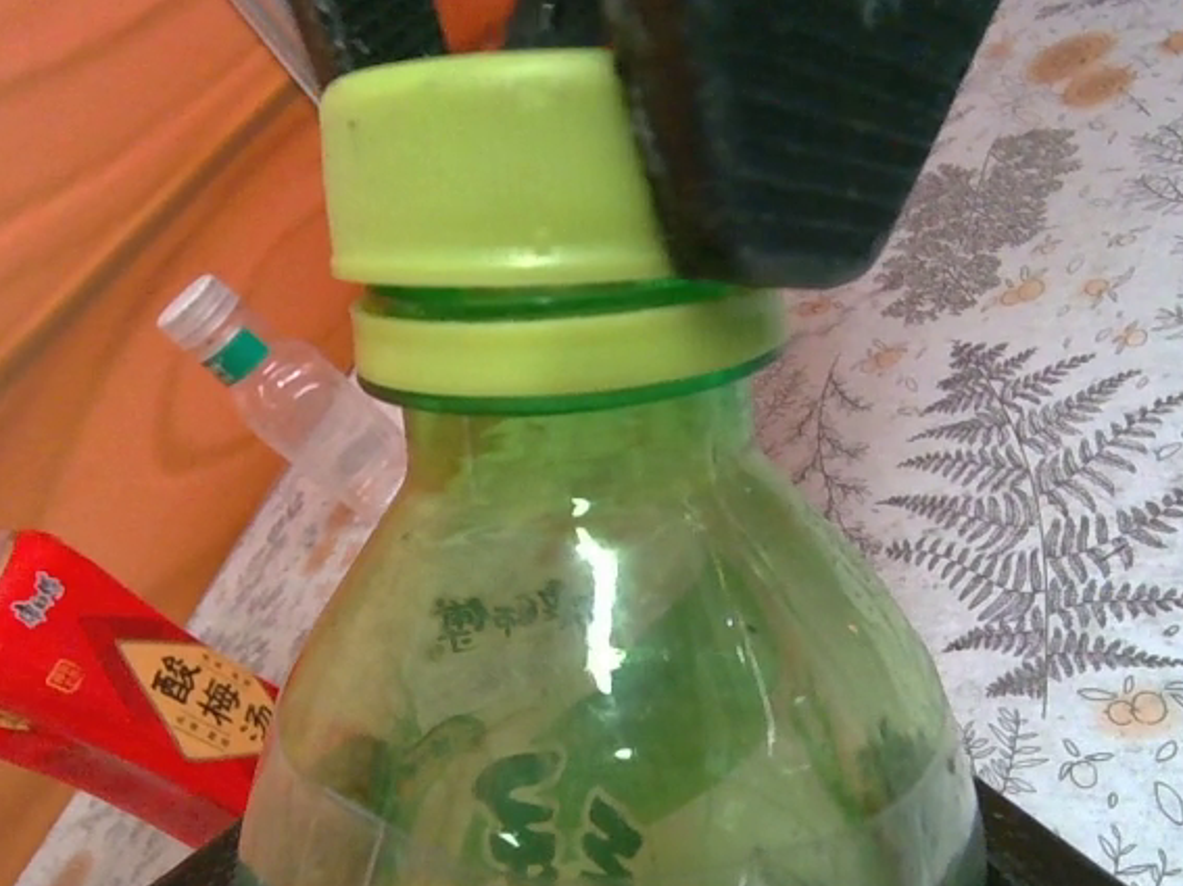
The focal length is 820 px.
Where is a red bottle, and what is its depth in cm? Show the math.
Position in the image: (92, 684)
Endpoints: (56, 779), (135, 595)
Span in pixels = sqrt((135 - 56)^2 + (779 - 595)^2) = 200 px
Real span ≈ 6.5 cm
Depth = focal length * real span / span in pixels = 820 * 6.5 / 200 = 26.6 cm
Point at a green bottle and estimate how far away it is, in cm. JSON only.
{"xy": [614, 684], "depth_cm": 5.6}
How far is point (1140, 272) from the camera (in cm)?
29.8
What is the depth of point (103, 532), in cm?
58.1
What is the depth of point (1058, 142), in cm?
37.2
